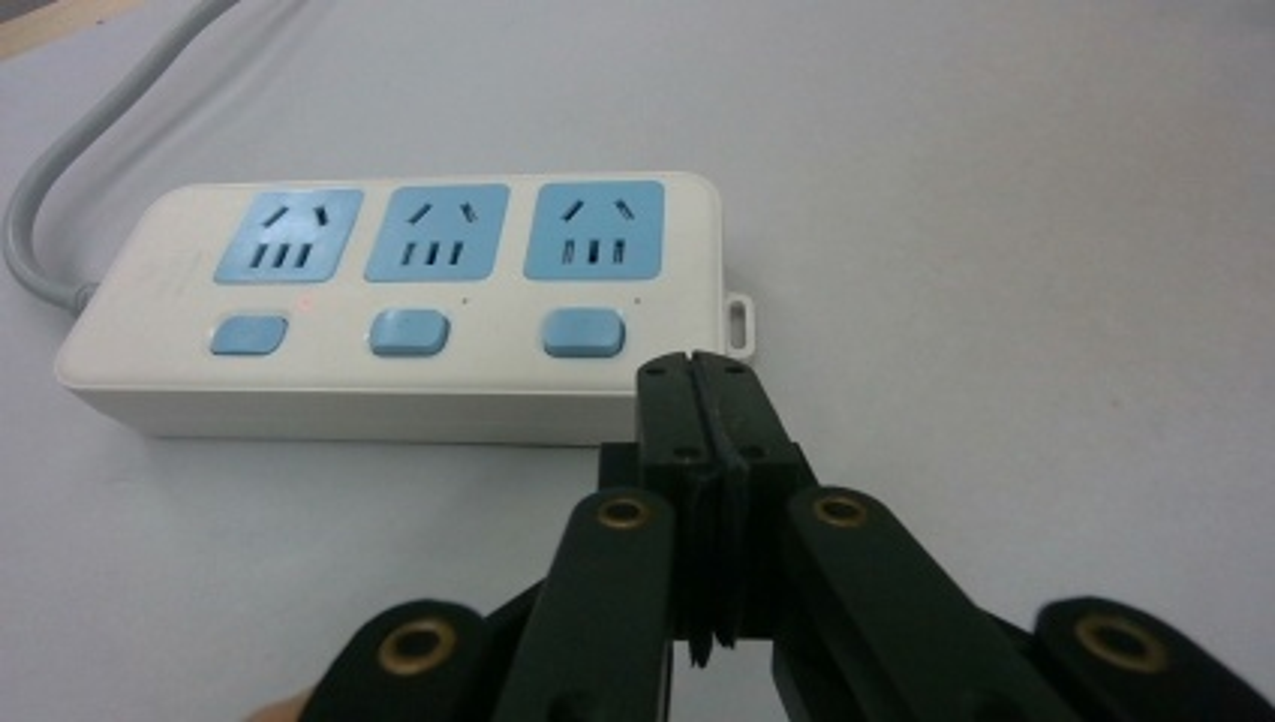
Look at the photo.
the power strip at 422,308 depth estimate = 16.0 centimetres
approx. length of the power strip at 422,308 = 17.6 centimetres
